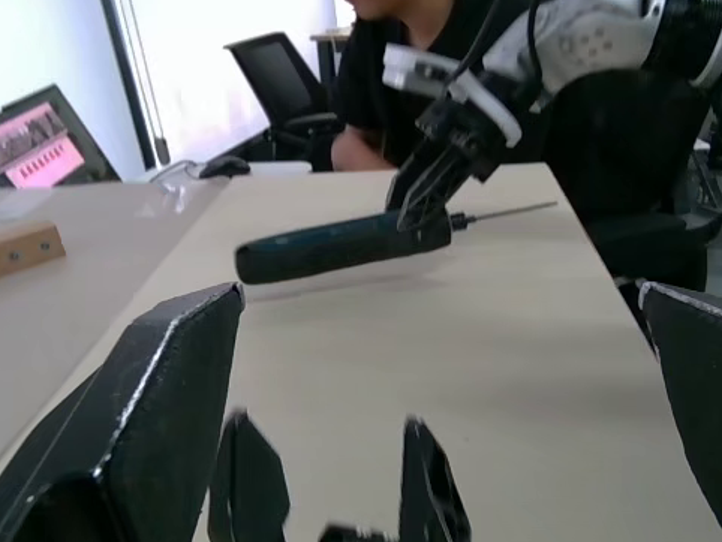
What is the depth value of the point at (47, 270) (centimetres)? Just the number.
57.4

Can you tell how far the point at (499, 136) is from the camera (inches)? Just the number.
16.1

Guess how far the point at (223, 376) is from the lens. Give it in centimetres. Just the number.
9.2

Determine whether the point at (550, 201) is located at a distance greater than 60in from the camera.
No.

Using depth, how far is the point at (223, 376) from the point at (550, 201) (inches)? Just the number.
22.8

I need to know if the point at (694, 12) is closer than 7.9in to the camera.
No.

